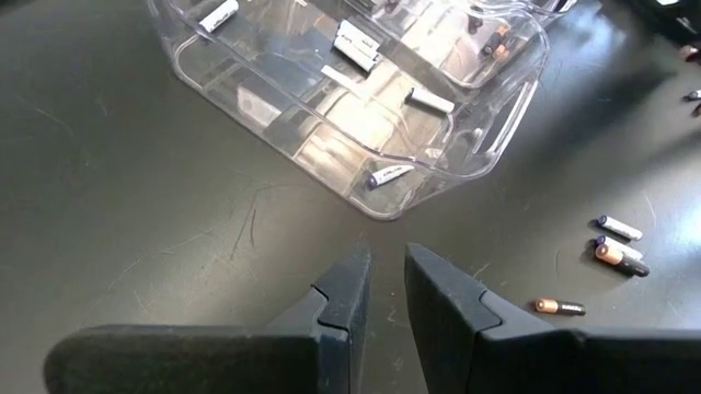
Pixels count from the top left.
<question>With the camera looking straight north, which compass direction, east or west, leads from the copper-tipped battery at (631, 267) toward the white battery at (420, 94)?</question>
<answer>west</answer>
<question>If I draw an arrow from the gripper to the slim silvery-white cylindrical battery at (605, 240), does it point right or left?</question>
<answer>right</answer>
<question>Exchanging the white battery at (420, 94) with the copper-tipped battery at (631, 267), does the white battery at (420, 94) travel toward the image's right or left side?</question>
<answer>right</answer>
